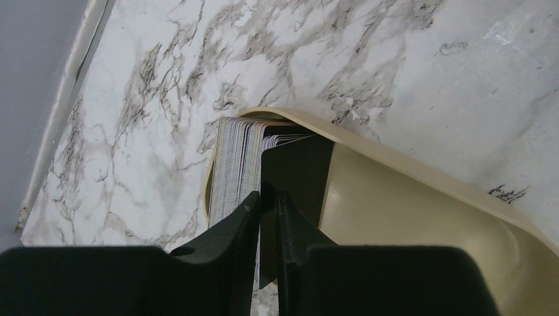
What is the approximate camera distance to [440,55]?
0.153 metres

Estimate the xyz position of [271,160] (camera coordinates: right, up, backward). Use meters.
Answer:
(-0.005, 0.000, -0.141)

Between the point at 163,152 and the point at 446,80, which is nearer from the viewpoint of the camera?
the point at 446,80

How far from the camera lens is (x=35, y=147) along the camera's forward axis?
38.2cm

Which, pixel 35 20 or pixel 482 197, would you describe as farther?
pixel 35 20

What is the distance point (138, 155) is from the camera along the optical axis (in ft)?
0.934

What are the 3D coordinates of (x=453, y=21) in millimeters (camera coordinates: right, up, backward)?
(90, 73, -148)

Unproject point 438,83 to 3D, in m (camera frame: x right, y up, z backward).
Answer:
(0.086, 0.043, -0.155)

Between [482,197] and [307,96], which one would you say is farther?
[307,96]

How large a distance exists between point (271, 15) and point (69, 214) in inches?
14.41

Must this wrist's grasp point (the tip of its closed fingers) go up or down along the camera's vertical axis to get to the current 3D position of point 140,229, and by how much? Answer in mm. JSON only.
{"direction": "down", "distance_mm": 54}

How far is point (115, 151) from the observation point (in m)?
0.303

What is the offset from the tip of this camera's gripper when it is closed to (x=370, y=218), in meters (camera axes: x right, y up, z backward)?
(0.063, -0.017, -0.031)

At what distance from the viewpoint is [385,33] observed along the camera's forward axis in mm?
164

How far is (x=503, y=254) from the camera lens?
14.9cm

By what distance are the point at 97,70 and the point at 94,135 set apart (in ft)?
0.234

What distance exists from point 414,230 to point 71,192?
396 millimetres

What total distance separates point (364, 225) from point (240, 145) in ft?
0.315

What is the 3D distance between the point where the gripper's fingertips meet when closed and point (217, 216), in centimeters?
3.6

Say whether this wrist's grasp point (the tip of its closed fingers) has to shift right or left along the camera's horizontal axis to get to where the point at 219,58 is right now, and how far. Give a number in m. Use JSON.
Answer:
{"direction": "left", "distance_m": 0.041}

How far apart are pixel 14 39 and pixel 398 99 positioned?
1.128ft

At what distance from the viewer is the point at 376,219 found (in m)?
0.178

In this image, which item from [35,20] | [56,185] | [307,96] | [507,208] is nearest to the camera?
[507,208]

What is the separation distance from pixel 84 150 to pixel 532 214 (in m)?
0.407

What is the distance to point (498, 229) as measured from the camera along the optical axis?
0.484ft

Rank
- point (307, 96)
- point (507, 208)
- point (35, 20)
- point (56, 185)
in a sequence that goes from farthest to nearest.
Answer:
point (56, 185) → point (35, 20) → point (307, 96) → point (507, 208)

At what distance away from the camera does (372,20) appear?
6.53 inches
